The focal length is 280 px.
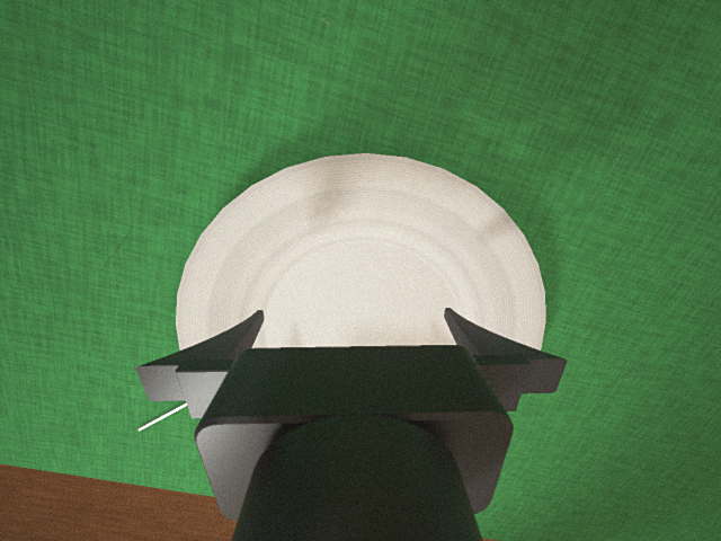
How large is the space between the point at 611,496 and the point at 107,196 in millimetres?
503

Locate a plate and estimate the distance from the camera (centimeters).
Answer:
[361,259], 18.2 centimeters

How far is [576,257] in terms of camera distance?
0.189 meters

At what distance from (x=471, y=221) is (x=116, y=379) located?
285mm

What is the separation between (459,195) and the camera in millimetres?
156

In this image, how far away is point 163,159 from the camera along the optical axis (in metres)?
0.162

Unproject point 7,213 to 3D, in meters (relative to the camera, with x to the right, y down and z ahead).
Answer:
(-0.219, -0.035, 0.171)

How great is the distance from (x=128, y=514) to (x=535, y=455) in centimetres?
177.2

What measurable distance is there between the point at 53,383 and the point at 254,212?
0.224m

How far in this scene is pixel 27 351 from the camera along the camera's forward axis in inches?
8.05

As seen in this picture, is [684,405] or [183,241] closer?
[183,241]

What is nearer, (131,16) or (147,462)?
(131,16)

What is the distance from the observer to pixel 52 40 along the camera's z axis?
14.2 centimetres

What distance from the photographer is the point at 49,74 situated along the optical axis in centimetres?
14.7

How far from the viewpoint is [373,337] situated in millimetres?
203

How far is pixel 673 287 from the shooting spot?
19.9cm

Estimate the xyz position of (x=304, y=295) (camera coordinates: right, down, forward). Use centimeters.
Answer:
(-3.8, 1.7, 19.0)
